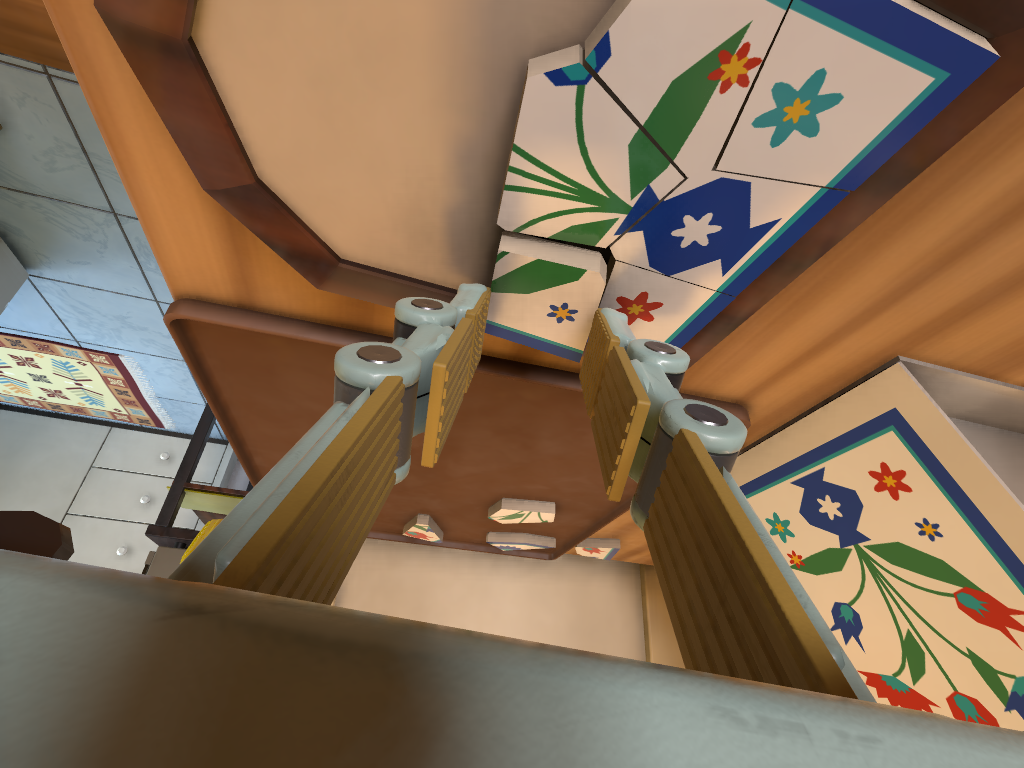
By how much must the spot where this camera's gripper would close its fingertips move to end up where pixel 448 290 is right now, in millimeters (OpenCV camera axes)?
(-39, -31, 40)

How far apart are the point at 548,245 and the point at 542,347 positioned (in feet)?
0.18

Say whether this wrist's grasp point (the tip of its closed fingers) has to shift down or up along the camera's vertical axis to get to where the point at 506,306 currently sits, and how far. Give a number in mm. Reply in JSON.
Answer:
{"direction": "up", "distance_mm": 21}

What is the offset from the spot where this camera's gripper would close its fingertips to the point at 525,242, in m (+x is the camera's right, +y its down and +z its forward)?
(-0.004, -0.042, -0.002)

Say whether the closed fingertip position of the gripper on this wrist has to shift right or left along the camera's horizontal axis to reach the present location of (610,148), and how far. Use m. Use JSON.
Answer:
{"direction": "right", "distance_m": 0.022}

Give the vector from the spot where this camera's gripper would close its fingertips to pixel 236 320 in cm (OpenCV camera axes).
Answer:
(-15.9, -2.2, 7.9)

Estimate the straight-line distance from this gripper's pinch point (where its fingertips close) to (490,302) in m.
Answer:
0.04

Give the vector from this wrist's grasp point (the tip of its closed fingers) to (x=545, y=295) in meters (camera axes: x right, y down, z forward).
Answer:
(0.005, -0.024, 0.011)

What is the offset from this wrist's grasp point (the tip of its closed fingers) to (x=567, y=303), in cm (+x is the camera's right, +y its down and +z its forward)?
(1.4, -2.1, 1.3)

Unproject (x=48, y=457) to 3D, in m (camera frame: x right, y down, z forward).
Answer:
(-1.872, 0.297, 2.069)

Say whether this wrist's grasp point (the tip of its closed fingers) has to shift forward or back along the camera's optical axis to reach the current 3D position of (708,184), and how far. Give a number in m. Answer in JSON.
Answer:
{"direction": "back", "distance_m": 0.028}

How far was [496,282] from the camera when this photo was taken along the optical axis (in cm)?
20.8

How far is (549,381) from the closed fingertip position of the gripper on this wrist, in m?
0.11

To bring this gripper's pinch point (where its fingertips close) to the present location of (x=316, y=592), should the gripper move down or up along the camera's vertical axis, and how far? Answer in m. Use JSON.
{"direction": "down", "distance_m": 0.048}

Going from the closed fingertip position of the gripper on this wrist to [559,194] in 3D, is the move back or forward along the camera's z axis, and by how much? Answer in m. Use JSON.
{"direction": "back", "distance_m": 0.021}

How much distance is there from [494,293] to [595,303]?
42 mm

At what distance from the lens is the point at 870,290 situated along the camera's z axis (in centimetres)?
24.5

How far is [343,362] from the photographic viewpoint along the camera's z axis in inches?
4.74

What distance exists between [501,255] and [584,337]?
0.06 m

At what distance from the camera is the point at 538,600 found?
2.273ft
